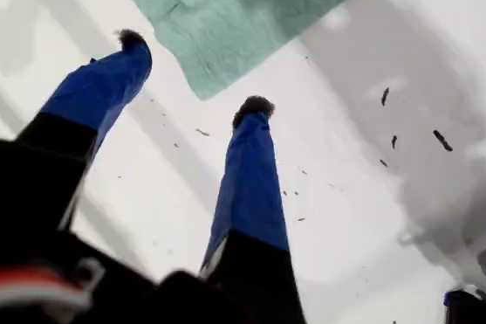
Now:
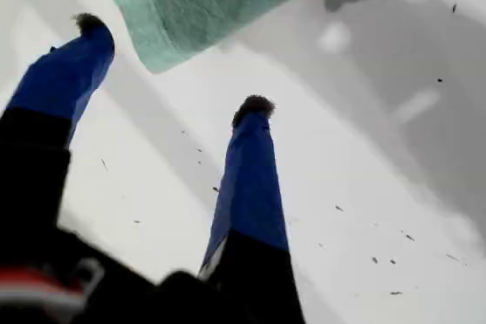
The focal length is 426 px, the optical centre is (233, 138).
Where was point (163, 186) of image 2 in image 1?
[146, 139]
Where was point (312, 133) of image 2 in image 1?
[251, 85]
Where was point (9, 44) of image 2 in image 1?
[36, 22]
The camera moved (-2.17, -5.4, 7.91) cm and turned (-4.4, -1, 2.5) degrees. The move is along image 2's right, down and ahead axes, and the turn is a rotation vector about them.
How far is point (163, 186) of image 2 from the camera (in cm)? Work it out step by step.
Same point in image 1: (146, 139)
Lens distortion: small
With the camera's turn undone = (146, 139) rotated by (4.4, 1, -2.5) degrees = (153, 110)
Parallax in y = 110 - 186 = -76 px
Pixels from centre = 110 - 138 = -28 px
Depth = (focal length * move down - pixels from centre * move ahead) / parallax = (426 * (-5.4) - (-28) * 7.91) / (-76) = (-2300.4 - (-221.48)) / (-76) = -2078.92 / (-76) = 27.4 cm
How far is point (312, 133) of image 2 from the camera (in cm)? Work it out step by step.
Same point in image 1: (251, 85)
Lens distortion: small
With the camera's turn undone = (251, 85) rotated by (4.4, 1, -2.5) degrees = (256, 50)
Parallax in y = 50 - 133 = -83 px
Pixels from centre = 50 - 138 = -88 px
Depth = (focal length * move down - pixels from centre * move ahead) / parallax = (426 * (-5.4) - (-88) * 7.91) / (-83) = (-2300.4 - (-696.08)) / (-83) = -1604.32 / (-83) = 19.3 cm
